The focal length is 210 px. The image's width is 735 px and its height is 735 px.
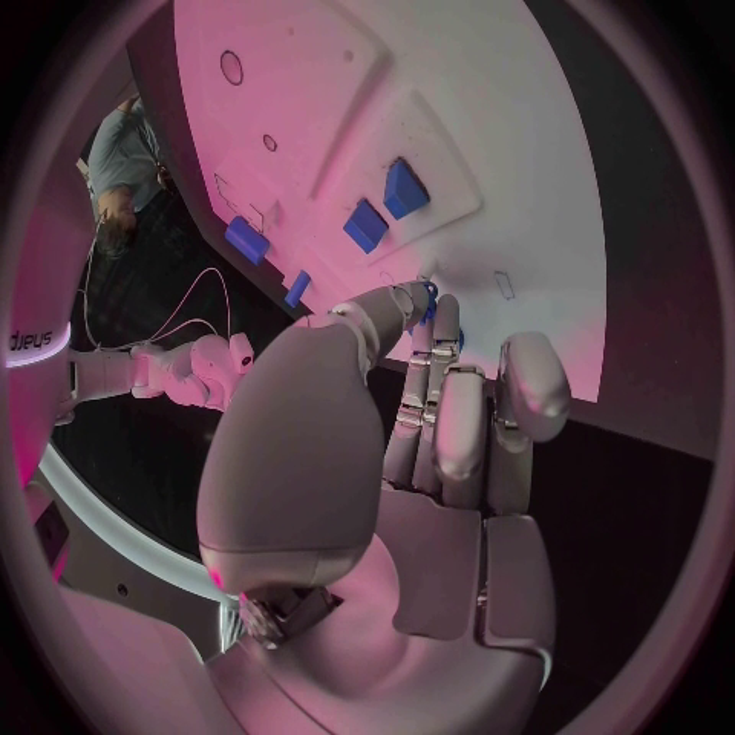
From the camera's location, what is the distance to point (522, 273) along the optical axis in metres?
0.10

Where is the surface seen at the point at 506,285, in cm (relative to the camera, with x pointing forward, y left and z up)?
(11.1, -8.5, 4.2)

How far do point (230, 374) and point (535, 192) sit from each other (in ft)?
1.35

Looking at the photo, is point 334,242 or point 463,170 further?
point 334,242

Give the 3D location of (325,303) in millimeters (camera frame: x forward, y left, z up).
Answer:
(293, 66, 76)

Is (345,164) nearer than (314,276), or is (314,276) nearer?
(345,164)

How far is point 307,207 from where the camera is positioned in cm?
15.0

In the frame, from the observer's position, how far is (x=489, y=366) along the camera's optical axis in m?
0.20

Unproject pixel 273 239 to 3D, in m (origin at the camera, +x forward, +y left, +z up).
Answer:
(0.229, 0.124, 0.132)

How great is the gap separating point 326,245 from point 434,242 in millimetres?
105

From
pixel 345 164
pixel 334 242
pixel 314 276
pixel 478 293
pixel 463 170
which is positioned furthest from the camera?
pixel 314 276

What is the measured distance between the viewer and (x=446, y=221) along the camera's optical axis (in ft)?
0.31

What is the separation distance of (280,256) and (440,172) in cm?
24.5

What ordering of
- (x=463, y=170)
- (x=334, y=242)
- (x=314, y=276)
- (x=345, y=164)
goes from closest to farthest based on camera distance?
(x=463, y=170) < (x=345, y=164) < (x=334, y=242) < (x=314, y=276)

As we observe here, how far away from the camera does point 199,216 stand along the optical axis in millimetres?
333

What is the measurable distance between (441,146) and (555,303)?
98mm

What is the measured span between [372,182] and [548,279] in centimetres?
10.8

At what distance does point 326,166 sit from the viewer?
0.10m

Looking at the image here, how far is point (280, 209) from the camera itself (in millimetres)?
169

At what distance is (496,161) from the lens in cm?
6.2

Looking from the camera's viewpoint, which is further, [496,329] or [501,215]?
[496,329]

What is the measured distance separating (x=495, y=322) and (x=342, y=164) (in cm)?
13.8

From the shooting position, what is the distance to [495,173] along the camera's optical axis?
66mm
